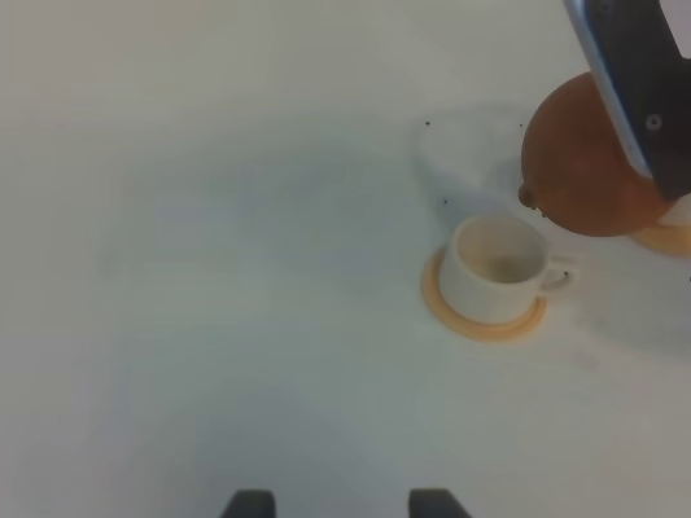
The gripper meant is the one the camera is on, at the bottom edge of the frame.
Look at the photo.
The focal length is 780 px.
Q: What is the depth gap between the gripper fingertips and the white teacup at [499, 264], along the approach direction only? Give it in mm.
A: Approx. 335 mm.
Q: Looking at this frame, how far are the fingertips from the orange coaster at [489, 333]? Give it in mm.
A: Approx. 343 mm.
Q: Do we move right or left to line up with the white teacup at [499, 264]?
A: Right.
